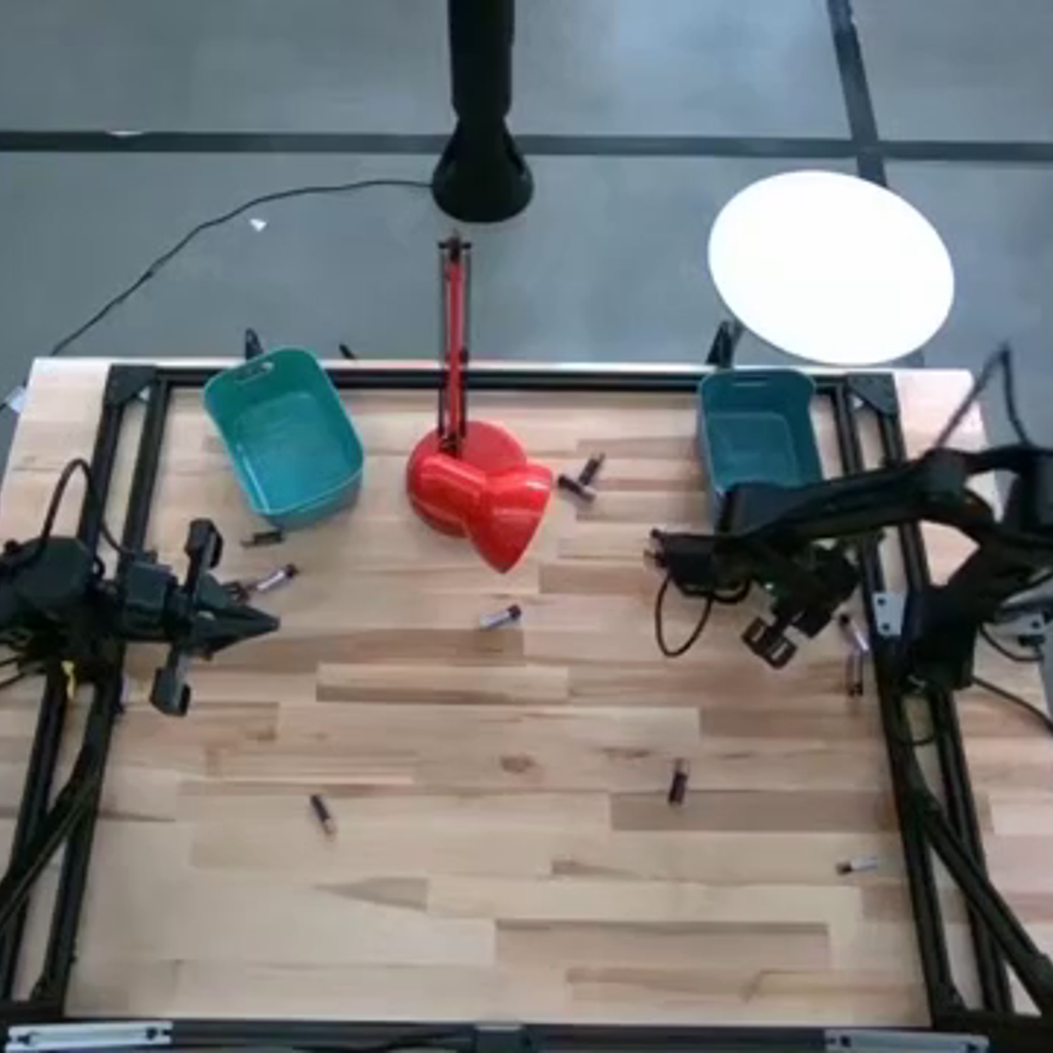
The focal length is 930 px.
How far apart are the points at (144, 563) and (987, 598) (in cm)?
73.5
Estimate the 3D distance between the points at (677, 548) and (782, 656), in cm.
16.3
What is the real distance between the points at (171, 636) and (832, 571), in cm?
66.1
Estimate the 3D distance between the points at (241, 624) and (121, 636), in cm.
11.2
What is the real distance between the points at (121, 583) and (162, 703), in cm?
12.3
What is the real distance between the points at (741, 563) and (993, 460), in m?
0.219
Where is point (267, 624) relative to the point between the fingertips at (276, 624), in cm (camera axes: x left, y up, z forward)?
0.7, 0.1, -0.6
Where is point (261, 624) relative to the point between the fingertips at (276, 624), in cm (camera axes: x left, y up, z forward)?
1.2, 0.1, -0.7
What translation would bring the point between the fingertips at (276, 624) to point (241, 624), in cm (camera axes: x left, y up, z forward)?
3.0, 0.1, -1.0
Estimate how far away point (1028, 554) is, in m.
0.691
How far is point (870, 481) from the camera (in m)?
0.750
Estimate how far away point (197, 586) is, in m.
0.879
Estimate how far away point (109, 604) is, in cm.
85.3
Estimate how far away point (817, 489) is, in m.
0.790
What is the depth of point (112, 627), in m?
0.848
